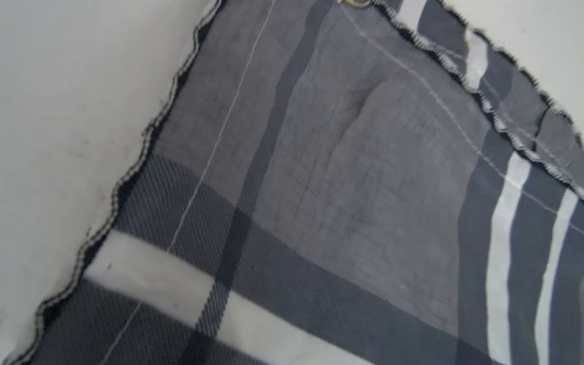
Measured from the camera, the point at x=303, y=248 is 13.7 centimetres away.
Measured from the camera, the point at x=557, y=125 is 22.9 centimetres away.
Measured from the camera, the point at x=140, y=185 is 11.7 centimetres away.
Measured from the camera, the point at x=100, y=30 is 12.0 centimetres away.
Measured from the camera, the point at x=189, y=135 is 12.5 centimetres away.
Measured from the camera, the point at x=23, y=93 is 10.8 centimetres away.
